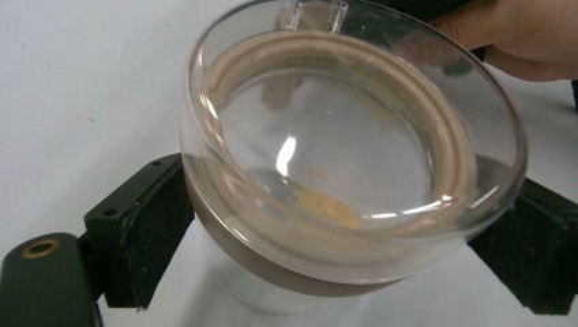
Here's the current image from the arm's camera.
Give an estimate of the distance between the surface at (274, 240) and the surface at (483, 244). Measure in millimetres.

63 millimetres

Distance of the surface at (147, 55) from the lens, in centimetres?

20.0 centimetres

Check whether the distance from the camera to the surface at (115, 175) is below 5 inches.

no

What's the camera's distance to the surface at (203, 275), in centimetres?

13.8 centimetres

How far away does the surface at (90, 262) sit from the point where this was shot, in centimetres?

6.2 centimetres

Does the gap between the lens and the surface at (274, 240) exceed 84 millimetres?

no

